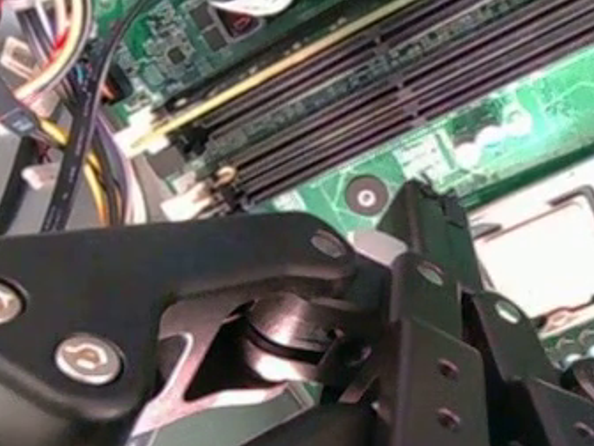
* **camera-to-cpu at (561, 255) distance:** 18.9 cm
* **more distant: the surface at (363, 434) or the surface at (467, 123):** the surface at (467, 123)
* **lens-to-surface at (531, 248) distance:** 18.9 cm
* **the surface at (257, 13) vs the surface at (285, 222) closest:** the surface at (285, 222)
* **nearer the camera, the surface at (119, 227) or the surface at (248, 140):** the surface at (119, 227)
